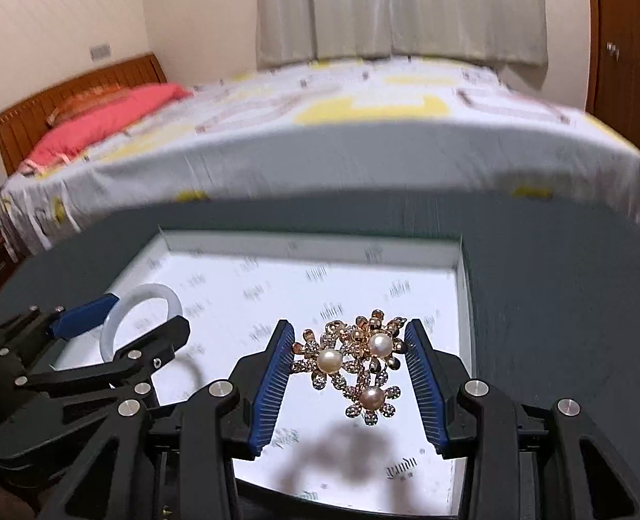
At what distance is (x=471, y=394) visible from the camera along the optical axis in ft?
0.233

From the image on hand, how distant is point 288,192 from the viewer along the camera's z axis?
484 mm

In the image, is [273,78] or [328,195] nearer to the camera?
[328,195]

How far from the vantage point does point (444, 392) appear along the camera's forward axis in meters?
0.076

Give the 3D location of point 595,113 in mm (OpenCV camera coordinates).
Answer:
(1690, -913, 1241)

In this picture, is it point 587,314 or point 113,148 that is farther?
point 113,148

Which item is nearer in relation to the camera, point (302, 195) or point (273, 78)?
point (302, 195)

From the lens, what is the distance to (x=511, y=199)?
374mm

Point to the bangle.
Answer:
(145, 309)

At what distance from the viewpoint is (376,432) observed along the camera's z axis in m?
0.167

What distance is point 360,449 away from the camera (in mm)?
160

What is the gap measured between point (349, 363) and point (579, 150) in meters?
0.474

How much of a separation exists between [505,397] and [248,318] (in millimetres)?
219

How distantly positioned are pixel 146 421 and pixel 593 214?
1.665 ft

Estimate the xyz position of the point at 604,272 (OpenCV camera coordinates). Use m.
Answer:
(0.289, 0.016, 0.227)

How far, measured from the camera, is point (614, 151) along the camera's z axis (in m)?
0.311

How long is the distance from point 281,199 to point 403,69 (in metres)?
0.917

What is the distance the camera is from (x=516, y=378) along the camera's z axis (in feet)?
0.573
